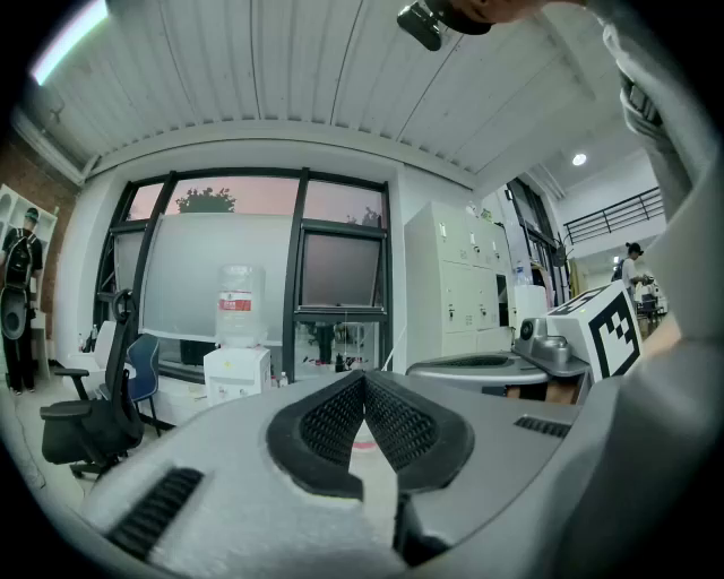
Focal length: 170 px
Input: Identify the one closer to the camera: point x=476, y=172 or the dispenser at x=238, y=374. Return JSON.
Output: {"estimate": "dispenser at x=238, y=374"}
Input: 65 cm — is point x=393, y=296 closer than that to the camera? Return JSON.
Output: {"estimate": false}
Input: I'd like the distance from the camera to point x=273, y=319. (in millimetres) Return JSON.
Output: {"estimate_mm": 1376}
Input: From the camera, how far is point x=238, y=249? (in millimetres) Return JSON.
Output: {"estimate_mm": 1369}
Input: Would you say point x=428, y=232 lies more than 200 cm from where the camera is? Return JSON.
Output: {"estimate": false}
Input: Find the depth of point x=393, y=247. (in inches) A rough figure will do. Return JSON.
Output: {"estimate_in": 66}
